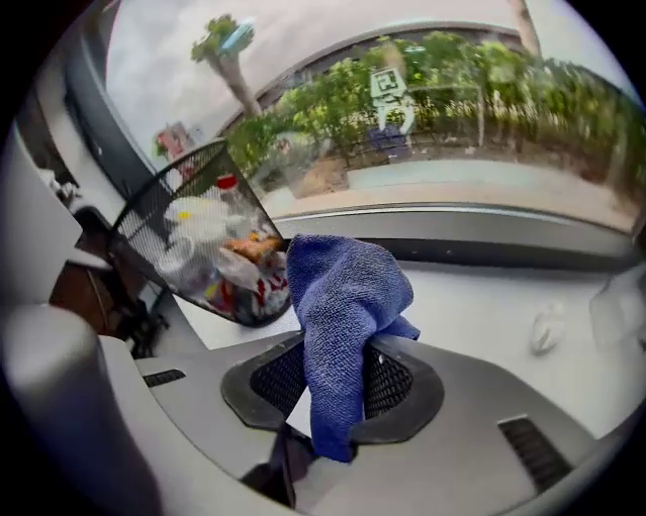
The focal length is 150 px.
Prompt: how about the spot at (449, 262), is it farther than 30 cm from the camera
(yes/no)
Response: no

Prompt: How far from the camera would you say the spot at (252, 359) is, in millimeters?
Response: 63 mm

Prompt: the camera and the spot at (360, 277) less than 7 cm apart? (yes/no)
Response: no

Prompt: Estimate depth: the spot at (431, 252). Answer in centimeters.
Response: 20.1 cm

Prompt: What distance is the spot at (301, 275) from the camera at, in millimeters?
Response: 103 mm

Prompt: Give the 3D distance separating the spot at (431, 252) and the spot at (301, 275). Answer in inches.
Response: 8.0 in

